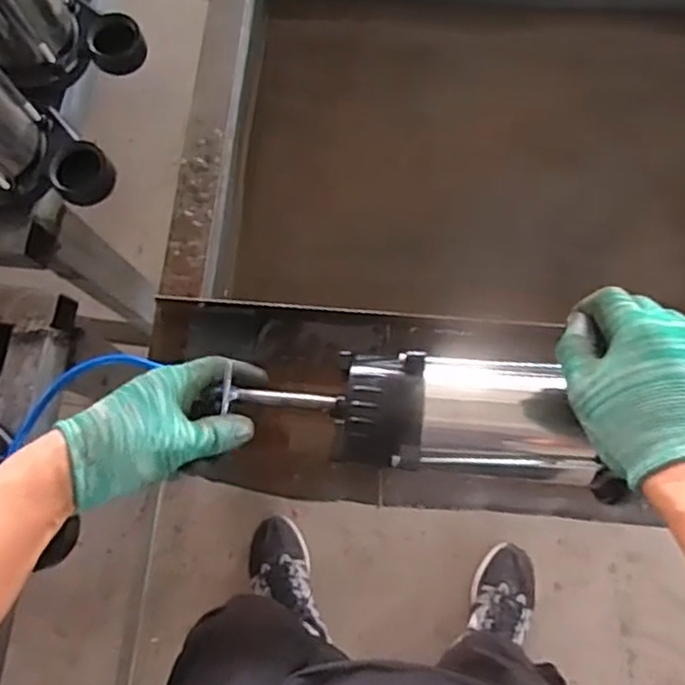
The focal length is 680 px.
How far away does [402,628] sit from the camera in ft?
4.466

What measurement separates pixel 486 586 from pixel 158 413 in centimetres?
100.1

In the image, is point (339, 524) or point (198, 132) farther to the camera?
point (339, 524)

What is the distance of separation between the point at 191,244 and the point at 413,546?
93.8 centimetres

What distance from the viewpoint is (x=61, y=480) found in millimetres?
450

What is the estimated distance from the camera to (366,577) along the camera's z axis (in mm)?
1390

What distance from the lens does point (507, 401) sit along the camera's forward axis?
57.2 cm

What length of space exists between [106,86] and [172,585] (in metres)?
1.105

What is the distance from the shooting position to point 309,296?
0.808 meters

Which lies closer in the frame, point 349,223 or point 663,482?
point 663,482

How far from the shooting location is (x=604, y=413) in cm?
42.7

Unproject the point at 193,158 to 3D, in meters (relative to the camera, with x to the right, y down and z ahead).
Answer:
(-0.150, -0.185, 0.656)

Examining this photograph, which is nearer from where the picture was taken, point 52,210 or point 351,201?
point 52,210

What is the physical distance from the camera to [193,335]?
2.018 feet

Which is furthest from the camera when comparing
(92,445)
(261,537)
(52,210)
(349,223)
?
(261,537)

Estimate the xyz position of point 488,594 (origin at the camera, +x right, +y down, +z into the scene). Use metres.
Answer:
(0.264, 0.443, 1.314)

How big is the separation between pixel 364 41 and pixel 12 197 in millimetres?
461

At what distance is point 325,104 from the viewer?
32.23 inches

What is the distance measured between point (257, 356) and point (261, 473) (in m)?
0.099

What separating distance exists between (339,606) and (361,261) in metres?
0.809

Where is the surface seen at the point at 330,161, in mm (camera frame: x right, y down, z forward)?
(-15, -229, 821)

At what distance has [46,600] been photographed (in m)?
1.355

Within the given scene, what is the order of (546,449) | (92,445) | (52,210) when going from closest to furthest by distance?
(92,445), (546,449), (52,210)
